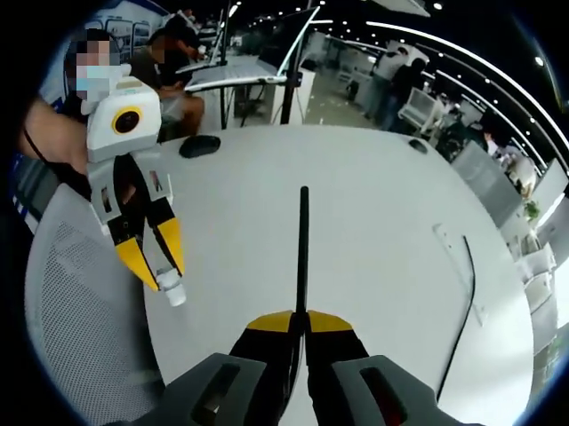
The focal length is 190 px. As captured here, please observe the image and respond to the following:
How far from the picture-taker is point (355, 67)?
9.907 feet

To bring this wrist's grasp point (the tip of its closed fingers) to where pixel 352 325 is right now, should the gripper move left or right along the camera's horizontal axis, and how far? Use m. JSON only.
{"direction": "right", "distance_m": 0.076}

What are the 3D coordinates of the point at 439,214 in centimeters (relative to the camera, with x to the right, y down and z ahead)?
(40.5, -1.5, 40.6)

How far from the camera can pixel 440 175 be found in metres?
0.570

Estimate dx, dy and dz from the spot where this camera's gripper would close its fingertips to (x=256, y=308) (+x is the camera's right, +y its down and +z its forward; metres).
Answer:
(-0.050, 0.049, 0.087)

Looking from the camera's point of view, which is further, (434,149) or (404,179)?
(434,149)

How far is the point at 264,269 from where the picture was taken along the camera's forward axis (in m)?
0.246

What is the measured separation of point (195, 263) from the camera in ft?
0.758

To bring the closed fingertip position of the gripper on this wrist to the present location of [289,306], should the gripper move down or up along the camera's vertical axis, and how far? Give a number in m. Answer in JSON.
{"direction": "down", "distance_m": 0.049}

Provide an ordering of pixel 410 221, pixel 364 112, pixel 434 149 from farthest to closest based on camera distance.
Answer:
1. pixel 364 112
2. pixel 434 149
3. pixel 410 221

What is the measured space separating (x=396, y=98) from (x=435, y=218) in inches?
110.85

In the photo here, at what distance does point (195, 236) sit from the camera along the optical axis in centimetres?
25.5

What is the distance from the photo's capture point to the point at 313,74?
1.427 metres

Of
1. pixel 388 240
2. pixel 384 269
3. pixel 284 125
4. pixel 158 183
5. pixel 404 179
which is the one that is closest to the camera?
pixel 158 183

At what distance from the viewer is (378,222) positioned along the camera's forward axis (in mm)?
339

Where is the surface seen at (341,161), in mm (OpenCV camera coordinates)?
(121, -144, 442)

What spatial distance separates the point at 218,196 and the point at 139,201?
17.6cm

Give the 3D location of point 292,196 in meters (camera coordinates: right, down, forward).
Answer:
(-0.002, -0.042, 0.338)

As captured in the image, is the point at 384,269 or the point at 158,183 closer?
the point at 158,183

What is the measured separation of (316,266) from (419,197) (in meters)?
0.372

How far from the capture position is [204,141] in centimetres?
36.1

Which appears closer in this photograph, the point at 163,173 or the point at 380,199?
the point at 163,173

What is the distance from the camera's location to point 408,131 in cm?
219.3

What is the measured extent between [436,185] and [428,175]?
5.4 centimetres

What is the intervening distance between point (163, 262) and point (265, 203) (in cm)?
19.3

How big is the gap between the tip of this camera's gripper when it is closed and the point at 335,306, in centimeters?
13.0

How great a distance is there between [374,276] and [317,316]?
211 millimetres
